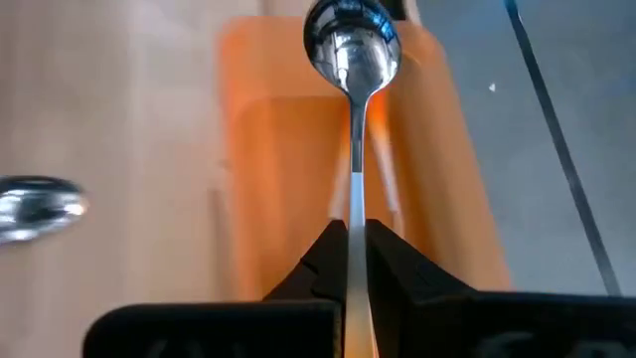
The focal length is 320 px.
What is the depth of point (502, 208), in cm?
133.2
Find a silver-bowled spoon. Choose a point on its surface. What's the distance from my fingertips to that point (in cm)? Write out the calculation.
Where the fingertips would meet: at (355, 233), depth ≈ 10.9 cm
Silver-bowled spoon: at (43, 200), depth ≈ 17.5 cm
Forward = object depth − fingertip depth = 17.5 − 10.9 = 6.6 cm
Right of the fingertips ≈ -16.5 cm
Down from the fingertips ≈ -0.7 cm
Distance = √(forward² + right² + down²) = √(6.6² + (-16.5)² + (-0.7)²) = 17.8 cm
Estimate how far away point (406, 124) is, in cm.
22.8
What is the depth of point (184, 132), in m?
0.208
